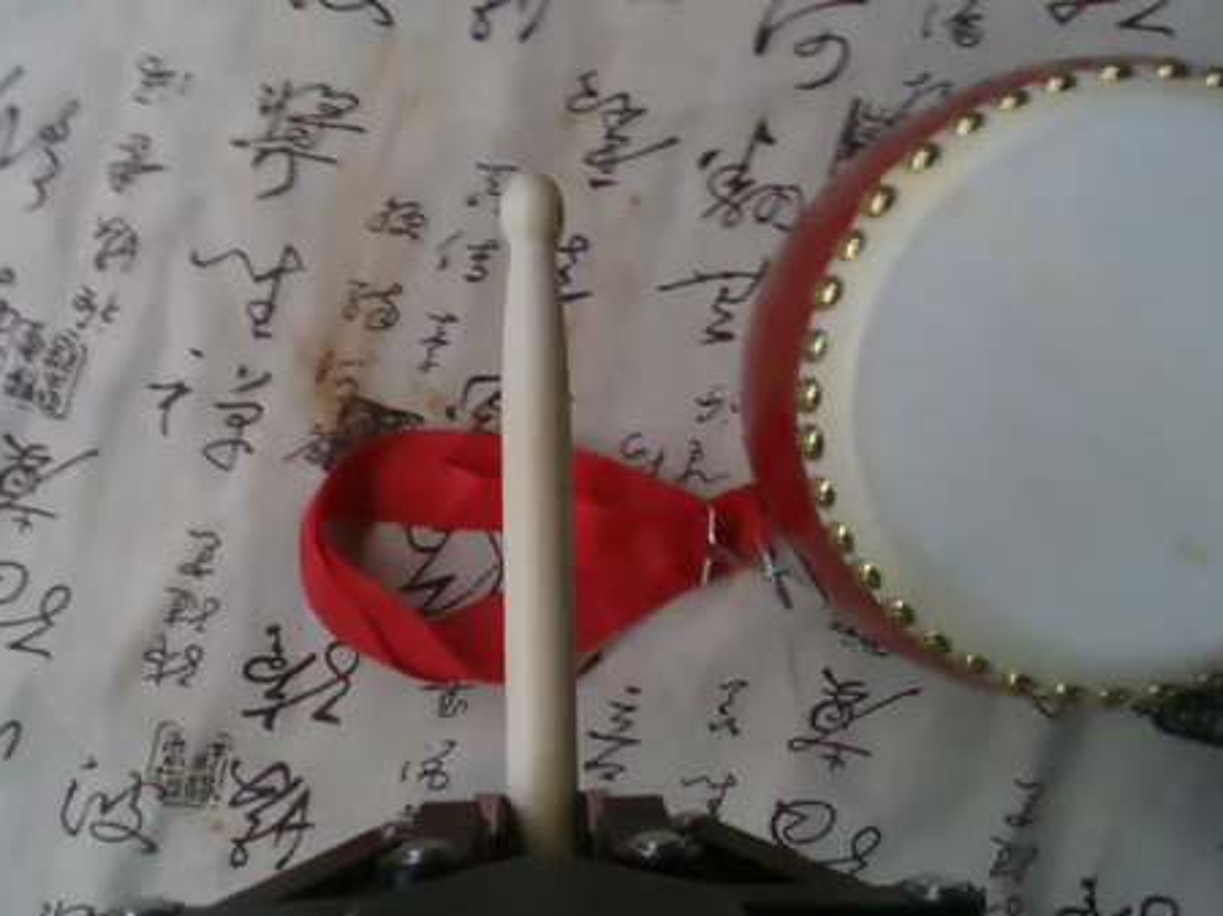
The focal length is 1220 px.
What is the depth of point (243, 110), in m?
0.43
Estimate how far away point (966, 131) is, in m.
0.31
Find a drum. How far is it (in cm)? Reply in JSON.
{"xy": [1083, 381], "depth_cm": 31.0}
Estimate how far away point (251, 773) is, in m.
0.45
